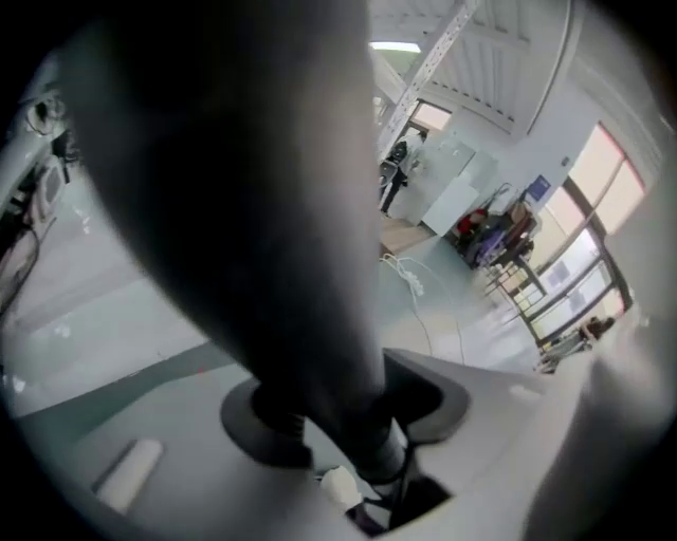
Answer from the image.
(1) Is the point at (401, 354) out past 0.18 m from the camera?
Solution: No.
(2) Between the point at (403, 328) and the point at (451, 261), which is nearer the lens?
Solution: The point at (403, 328), by the look of it.
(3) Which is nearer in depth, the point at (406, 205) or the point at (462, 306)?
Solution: The point at (462, 306) sits closer.
